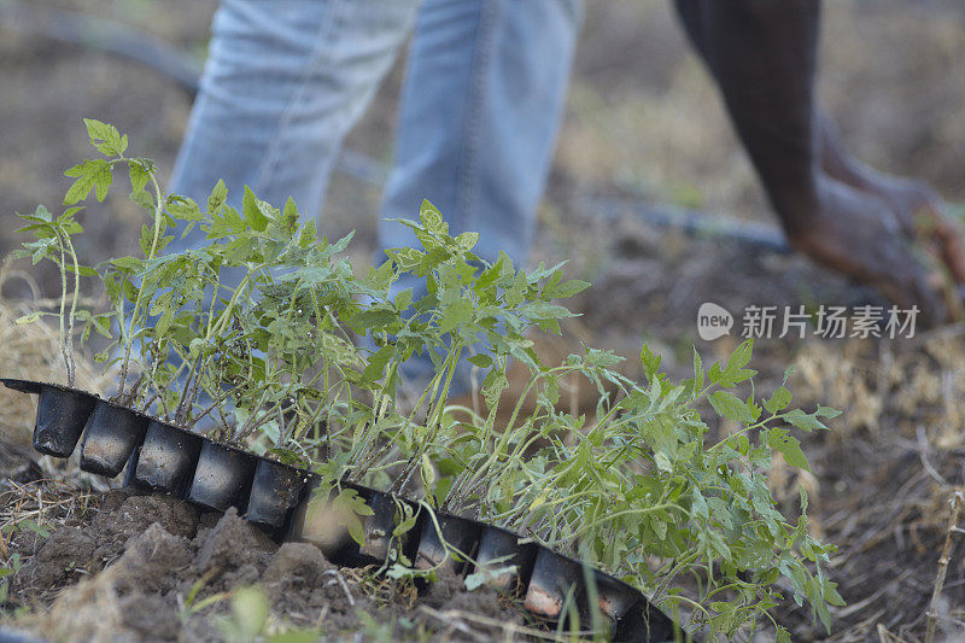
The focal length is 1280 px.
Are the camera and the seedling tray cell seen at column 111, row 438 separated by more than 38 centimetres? Yes
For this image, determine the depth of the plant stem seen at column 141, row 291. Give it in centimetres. 73.4 centimetres
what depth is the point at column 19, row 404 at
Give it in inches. 34.2 inches
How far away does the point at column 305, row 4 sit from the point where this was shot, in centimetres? 101.5 centimetres
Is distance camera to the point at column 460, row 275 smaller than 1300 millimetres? Yes
